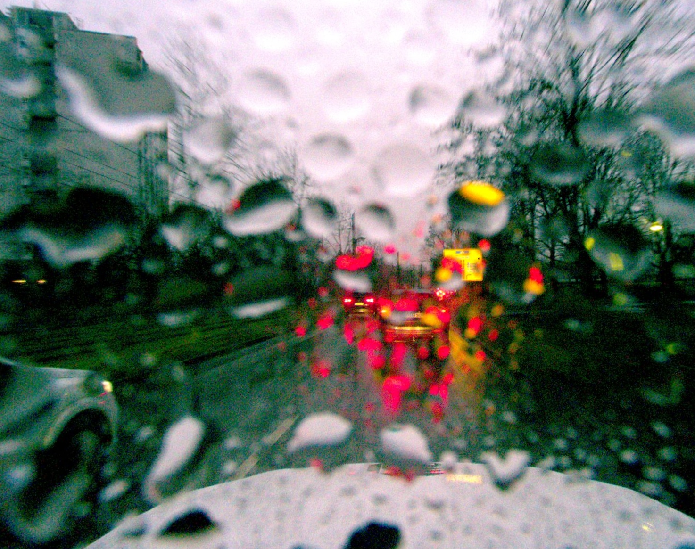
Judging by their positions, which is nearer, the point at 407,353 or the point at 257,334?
the point at 407,353

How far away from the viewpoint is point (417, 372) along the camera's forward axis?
1082cm

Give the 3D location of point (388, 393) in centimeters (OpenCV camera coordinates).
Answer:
(102, 281, 1081)

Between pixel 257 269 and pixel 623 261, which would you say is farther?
pixel 257 269

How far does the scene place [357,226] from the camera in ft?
119

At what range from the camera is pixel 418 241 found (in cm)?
4202

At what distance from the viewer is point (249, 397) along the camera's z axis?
6.91 meters

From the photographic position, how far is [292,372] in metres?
8.90

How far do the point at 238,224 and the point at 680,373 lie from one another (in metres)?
34.2

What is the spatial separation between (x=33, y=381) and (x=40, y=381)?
0.15ft

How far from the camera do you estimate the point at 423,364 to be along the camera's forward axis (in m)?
10.9

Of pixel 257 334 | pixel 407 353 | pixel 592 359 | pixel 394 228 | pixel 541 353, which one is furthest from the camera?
pixel 394 228

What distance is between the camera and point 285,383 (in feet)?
26.1

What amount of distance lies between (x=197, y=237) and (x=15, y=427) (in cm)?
1032

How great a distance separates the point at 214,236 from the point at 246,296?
32005 millimetres

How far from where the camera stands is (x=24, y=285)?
37.4 meters

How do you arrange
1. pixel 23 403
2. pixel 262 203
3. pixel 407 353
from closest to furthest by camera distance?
pixel 23 403, pixel 407 353, pixel 262 203

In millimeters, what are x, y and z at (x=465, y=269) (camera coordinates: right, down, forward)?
(11005, -482, 41200)

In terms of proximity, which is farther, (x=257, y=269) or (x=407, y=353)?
(x=257, y=269)

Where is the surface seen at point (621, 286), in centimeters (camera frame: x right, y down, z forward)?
(2603, 111, 4074)

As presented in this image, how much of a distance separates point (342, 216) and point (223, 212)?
30.8 feet

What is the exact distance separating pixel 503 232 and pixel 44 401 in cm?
4046

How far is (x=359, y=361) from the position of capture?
35.8 feet
